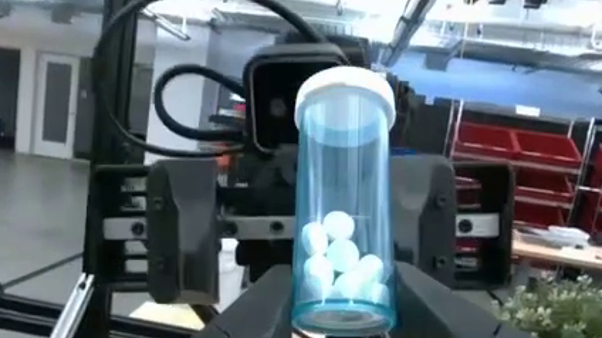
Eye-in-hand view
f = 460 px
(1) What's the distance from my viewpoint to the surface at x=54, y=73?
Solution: 4882 millimetres.
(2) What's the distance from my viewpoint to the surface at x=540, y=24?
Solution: 4027 millimetres.
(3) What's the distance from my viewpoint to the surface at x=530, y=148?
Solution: 3788 millimetres.
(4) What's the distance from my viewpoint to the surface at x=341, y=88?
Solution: 119 millimetres.
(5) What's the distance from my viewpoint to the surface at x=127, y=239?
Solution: 201 millimetres.
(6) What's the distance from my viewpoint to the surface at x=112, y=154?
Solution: 620 millimetres.
